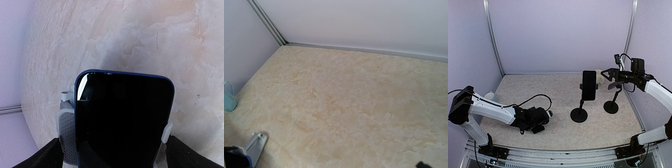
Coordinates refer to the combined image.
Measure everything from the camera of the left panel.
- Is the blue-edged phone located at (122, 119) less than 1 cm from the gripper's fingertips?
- nope
